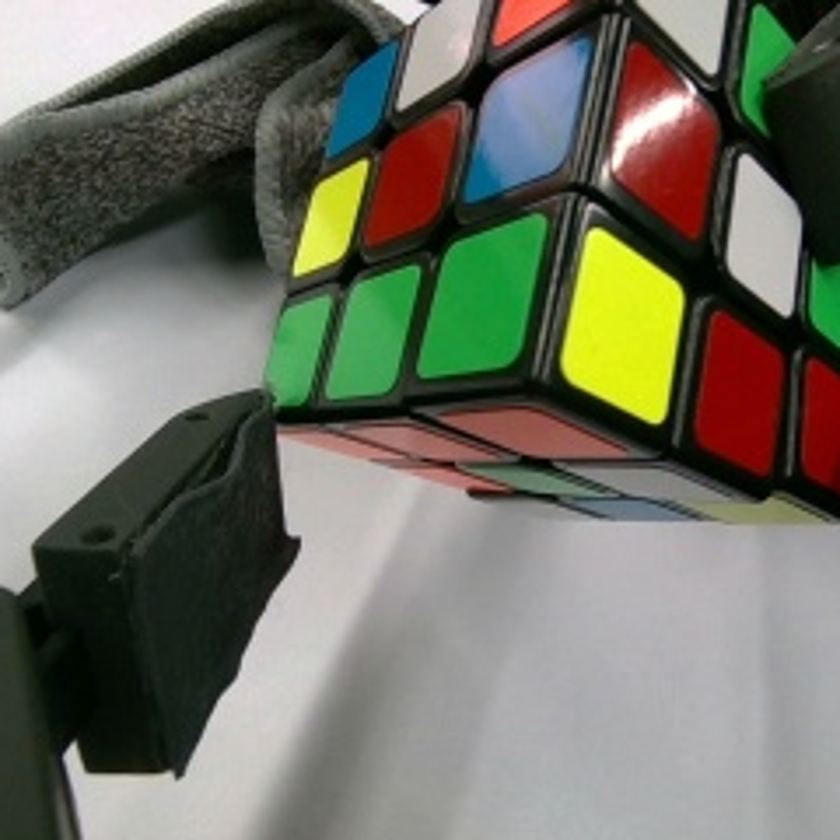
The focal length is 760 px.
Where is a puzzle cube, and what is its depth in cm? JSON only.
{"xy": [568, 327], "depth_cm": 6.8}
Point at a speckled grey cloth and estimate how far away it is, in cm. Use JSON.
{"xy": [197, 117], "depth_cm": 18.3}
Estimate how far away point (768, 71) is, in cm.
8.7
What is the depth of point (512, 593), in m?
0.169
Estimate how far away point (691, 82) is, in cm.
7.9
